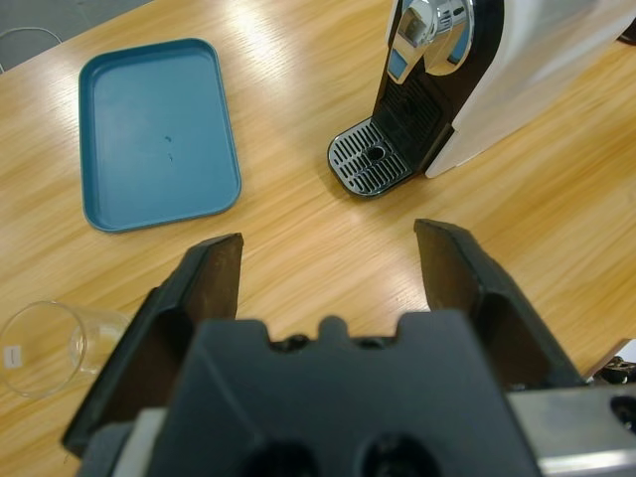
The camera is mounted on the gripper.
How wide must the gripper open to fit around the blue tray @ <160, 164>? Answer in a sentence.
Answer: I'd put it at 169 mm.
Who's closer to the camera, the blue tray @ <160, 164> or the coffee machine @ <475, 67>? Tell me briefly.
Answer: Going with the coffee machine.
